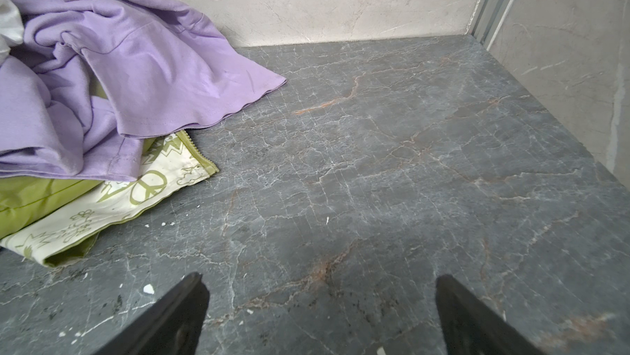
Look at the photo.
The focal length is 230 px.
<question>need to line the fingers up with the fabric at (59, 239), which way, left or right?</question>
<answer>left</answer>
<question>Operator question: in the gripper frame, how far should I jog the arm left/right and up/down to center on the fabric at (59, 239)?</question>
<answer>In the gripper frame, pointing the fingers straight at the fabric at (59, 239) calls for a shift of 18.7 cm to the left and 4.2 cm down.</answer>
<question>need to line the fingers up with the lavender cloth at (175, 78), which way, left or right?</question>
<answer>left</answer>
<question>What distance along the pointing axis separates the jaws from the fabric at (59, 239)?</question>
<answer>Close to 6.4 cm.</answer>
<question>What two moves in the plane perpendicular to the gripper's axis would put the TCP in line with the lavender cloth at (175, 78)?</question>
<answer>Move 17.2 cm to the left and 3.1 cm up.</answer>
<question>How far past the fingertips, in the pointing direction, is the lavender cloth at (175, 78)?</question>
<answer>Roughly 22.9 cm ahead of the tips.</answer>
